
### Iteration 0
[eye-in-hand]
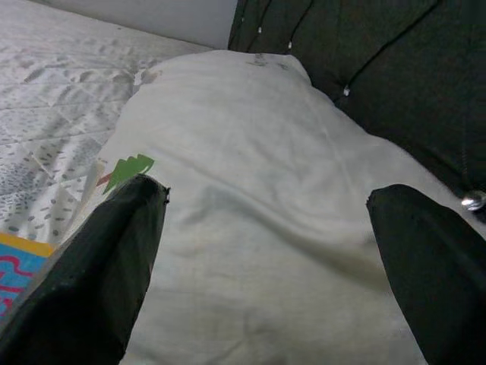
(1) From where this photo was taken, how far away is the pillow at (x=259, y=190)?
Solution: 20.5 cm.
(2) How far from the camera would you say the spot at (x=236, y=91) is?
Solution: 32.7 cm.
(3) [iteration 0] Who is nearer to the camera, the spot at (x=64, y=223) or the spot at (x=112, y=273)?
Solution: The spot at (x=112, y=273).

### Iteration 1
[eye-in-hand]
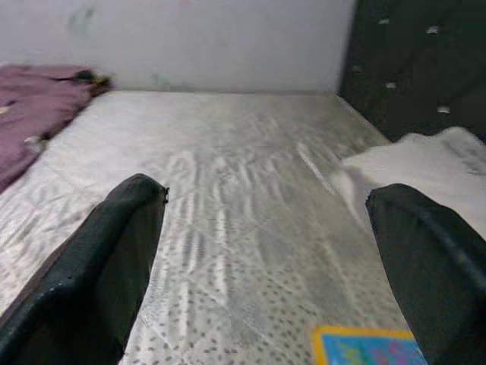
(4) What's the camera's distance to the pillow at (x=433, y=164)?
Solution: 60.7 cm.
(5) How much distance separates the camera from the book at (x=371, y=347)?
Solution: 46.1 cm.
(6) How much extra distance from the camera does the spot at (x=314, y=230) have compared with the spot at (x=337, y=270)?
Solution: 9.2 cm.
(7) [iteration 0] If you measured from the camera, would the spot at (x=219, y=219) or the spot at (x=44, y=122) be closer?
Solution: The spot at (x=219, y=219).
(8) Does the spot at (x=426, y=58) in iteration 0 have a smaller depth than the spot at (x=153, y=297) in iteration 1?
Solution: Yes.

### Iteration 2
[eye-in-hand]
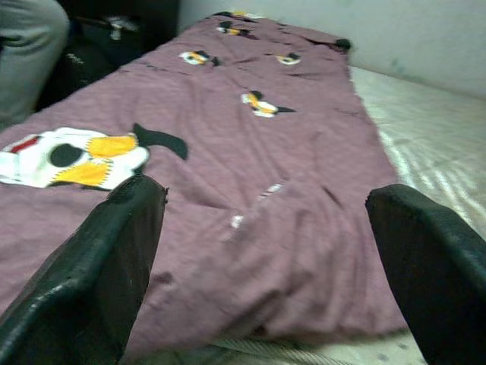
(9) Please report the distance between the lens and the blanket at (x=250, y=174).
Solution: 46.9 cm.
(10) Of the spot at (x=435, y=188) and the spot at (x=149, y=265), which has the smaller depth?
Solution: The spot at (x=149, y=265).
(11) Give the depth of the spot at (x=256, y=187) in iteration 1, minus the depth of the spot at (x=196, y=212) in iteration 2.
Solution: 47.9 cm.
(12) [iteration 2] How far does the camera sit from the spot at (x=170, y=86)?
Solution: 69.4 cm.

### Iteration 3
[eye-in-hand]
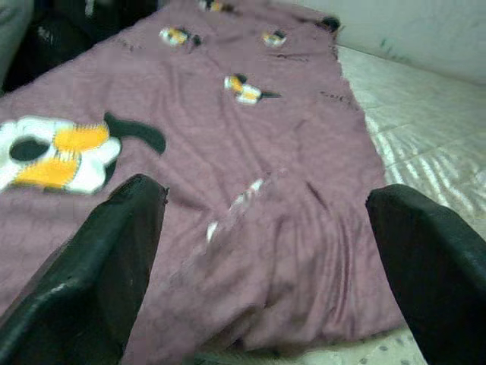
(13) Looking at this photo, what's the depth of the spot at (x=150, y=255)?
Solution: 9.0 cm.
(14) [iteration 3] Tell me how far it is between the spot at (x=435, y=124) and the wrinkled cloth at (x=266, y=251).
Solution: 81.3 cm.
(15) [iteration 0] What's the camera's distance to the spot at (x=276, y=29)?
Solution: 80.6 cm.
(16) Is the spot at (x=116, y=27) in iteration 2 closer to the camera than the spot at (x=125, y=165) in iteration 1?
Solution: No.
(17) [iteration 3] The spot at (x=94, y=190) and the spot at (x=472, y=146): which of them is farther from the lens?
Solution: The spot at (x=472, y=146).
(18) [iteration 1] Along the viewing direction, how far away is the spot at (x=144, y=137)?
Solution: 102.3 cm.
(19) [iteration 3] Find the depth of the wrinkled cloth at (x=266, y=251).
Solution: 25.1 cm.
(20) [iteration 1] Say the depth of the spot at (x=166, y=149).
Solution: 96.2 cm.
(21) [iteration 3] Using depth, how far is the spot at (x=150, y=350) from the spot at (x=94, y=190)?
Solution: 20.9 cm.
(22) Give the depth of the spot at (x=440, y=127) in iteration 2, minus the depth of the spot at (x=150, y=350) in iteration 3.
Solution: 72.5 cm.
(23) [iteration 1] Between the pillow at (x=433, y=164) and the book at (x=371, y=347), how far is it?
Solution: 36.2 cm.
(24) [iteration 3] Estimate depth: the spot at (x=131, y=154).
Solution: 40.3 cm.
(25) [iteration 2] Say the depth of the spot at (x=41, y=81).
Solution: 96.5 cm.
